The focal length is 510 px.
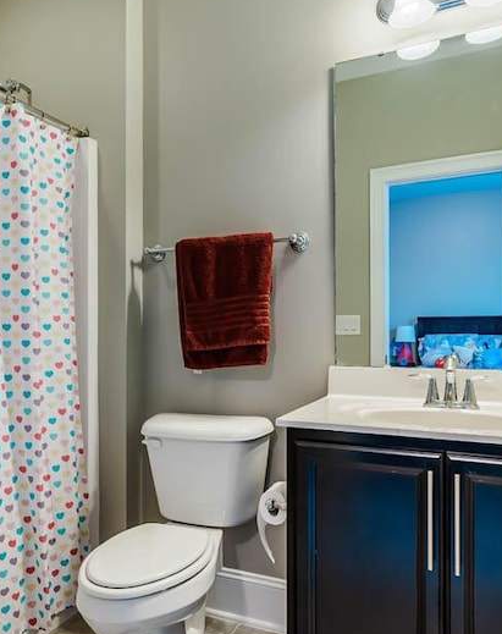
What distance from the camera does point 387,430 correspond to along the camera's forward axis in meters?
1.21

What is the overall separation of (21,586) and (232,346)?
3.58 ft

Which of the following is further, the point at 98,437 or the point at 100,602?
the point at 98,437

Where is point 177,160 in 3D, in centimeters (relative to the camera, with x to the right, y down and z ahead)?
(-29, -61, 208)

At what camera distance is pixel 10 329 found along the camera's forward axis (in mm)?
1666

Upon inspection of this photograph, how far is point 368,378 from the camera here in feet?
5.67

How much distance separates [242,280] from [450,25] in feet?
3.32

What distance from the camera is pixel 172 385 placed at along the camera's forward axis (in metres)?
2.01

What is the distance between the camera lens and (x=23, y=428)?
1.64 m

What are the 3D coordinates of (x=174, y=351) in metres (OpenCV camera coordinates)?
(-0.31, 0.14, 2.02)

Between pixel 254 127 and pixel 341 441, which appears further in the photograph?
pixel 254 127

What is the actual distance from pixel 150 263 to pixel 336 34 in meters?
1.03

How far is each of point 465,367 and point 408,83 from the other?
93 centimetres

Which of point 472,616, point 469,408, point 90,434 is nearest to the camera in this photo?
point 472,616

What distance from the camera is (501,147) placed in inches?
64.6

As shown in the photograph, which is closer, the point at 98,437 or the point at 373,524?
the point at 373,524

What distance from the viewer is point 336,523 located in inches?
49.3

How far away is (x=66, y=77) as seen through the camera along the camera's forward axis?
216cm

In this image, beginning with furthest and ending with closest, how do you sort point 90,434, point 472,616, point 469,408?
1. point 90,434
2. point 469,408
3. point 472,616

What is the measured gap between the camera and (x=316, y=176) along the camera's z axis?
1.86 m

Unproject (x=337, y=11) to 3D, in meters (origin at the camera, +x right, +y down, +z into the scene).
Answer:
(0.29, -1.02, 1.88)

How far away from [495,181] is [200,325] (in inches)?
41.1

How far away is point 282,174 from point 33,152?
0.88 metres
